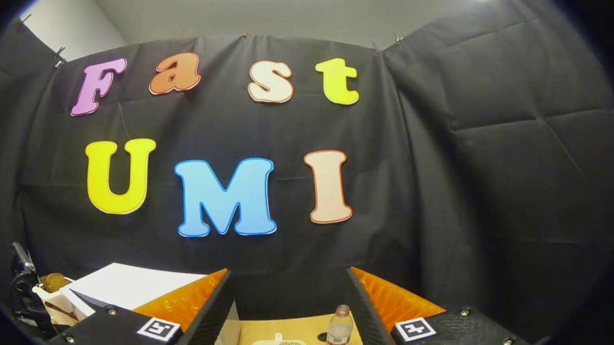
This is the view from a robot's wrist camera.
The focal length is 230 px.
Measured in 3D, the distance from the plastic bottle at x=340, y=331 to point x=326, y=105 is 88.0 centimeters.
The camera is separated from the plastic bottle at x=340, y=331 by 37.8 centimeters.
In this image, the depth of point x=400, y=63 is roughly 89.0 centimeters.
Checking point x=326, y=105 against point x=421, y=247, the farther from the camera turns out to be point x=326, y=105.
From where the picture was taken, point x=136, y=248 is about 57.1 centimeters away.
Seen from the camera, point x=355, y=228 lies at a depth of 83.1 centimeters.
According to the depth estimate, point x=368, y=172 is 88.7 centimeters from the camera.
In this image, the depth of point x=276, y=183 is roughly 77.2 centimeters.
